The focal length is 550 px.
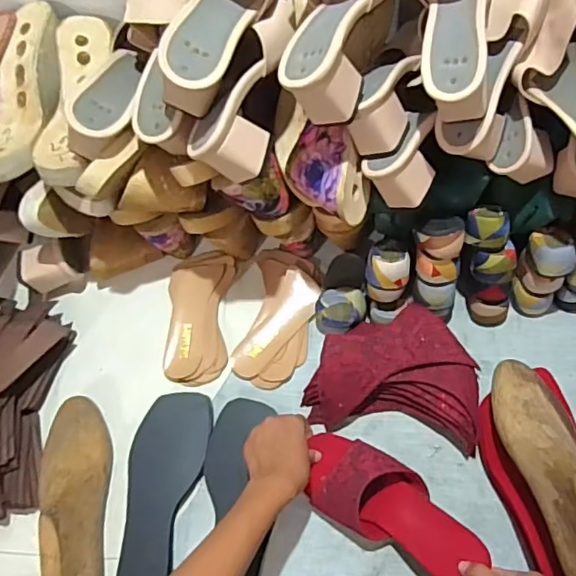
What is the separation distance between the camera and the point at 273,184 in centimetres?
61.5

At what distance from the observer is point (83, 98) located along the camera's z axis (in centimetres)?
57.0

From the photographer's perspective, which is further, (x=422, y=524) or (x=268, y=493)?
(x=422, y=524)

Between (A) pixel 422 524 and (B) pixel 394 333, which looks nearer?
(A) pixel 422 524

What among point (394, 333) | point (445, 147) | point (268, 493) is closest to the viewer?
point (268, 493)

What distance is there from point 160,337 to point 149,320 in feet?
0.094

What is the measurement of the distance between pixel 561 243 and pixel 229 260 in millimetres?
420

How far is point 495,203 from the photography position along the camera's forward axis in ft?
2.126

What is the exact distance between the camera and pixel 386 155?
21.20 inches

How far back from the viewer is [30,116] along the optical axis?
680 mm

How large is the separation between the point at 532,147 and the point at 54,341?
60.4 cm

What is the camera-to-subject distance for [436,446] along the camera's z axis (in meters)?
0.617

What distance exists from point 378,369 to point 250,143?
0.936ft

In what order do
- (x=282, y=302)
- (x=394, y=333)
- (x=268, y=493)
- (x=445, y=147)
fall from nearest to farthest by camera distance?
(x=268, y=493)
(x=445, y=147)
(x=394, y=333)
(x=282, y=302)

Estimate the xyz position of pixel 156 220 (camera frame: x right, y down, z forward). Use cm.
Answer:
(-15.5, -8.1, 69.2)

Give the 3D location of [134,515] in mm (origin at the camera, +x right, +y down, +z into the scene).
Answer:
(-166, 250, 621)

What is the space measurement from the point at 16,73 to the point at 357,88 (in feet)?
1.400

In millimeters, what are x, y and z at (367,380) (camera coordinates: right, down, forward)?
(93, 108, 624)

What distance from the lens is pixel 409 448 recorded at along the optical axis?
0.624 m

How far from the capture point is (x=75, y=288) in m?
0.792

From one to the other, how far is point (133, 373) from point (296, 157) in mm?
342

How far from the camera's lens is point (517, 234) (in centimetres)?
62.8

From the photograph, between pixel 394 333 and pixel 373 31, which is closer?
pixel 373 31
